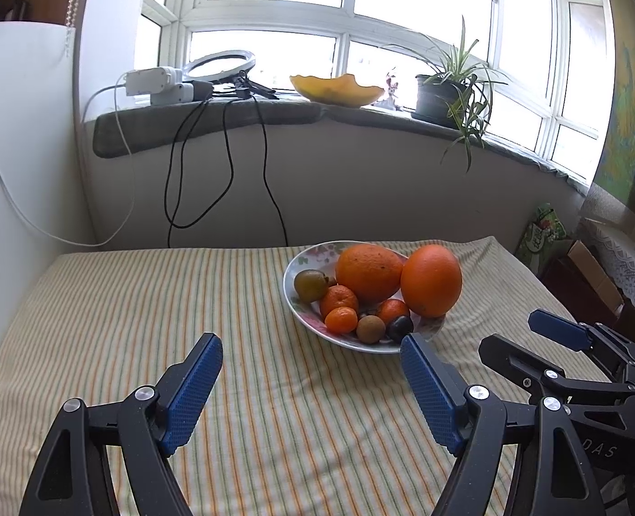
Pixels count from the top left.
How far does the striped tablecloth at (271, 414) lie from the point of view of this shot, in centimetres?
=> It's 19.3 cm away.
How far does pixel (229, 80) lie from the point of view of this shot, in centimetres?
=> It's 61.5 cm away.
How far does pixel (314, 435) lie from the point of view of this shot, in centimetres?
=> It's 18.0 cm away.
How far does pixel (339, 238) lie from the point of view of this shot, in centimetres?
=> It's 59.0 cm away.
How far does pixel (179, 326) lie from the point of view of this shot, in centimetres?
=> It's 25.3 cm away.
